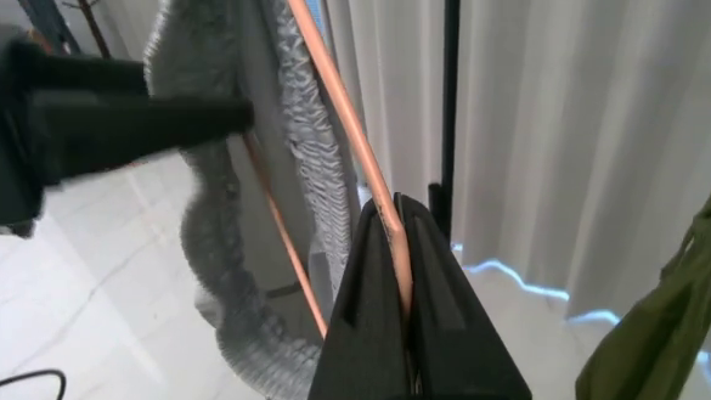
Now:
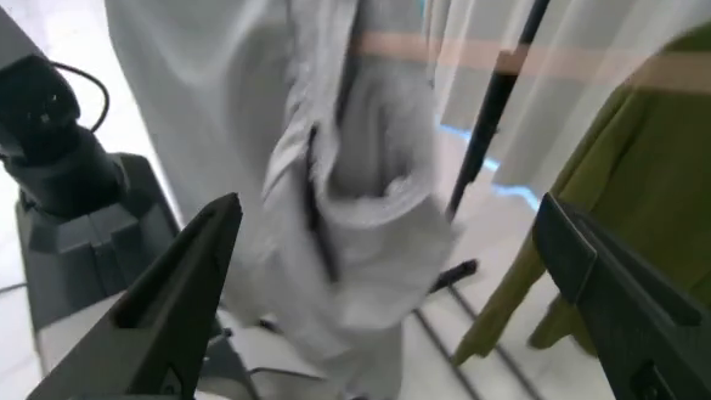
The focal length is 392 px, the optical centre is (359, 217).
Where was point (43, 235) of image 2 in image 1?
out of view
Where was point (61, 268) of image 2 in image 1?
out of view
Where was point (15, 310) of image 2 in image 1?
out of view
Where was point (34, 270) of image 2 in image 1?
out of view
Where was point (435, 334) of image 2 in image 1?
out of view
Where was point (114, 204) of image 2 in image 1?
out of view
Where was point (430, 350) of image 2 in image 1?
out of view
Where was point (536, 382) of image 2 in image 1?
out of view
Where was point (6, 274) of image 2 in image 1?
out of view
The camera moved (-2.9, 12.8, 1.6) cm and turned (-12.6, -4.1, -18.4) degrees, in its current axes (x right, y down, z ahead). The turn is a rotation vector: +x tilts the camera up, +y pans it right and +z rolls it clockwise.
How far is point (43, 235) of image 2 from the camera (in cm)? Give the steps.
In image 1: out of view, so can't triangulate
Depth by eye ≈ 41.8 cm
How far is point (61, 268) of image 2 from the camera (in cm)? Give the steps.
In image 1: out of view, so can't triangulate
Depth by eye ≈ 40.4 cm
